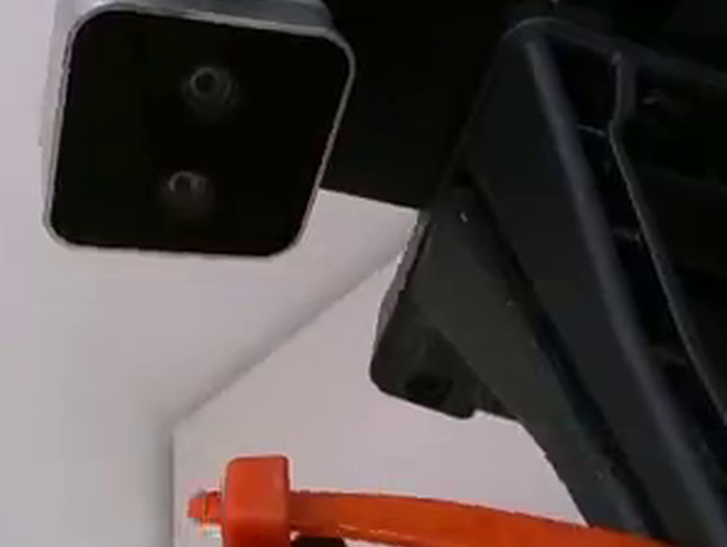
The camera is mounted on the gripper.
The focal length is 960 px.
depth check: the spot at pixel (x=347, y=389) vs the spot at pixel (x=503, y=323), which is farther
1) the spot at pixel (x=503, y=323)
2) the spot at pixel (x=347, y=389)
2
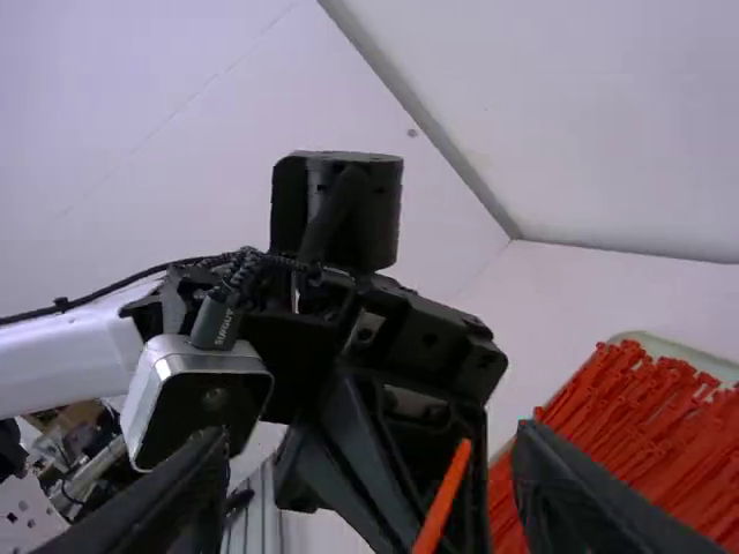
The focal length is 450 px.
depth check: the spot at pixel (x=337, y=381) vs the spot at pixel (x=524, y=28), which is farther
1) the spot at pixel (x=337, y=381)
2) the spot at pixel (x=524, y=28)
2
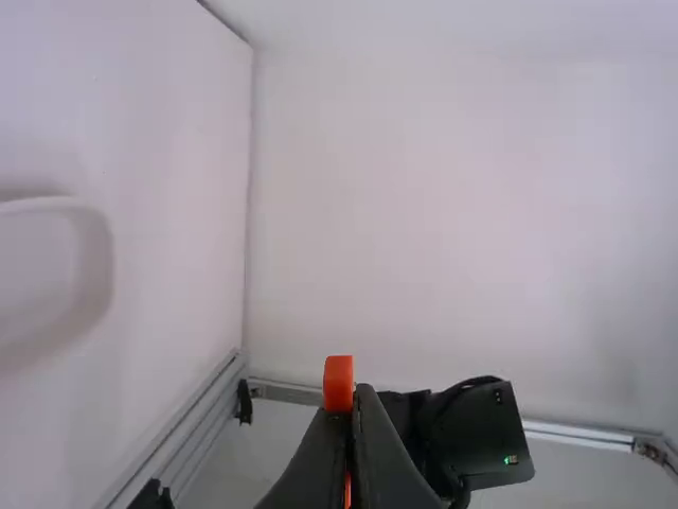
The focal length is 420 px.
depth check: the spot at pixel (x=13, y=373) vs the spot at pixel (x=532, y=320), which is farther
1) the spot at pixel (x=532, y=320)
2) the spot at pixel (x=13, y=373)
1
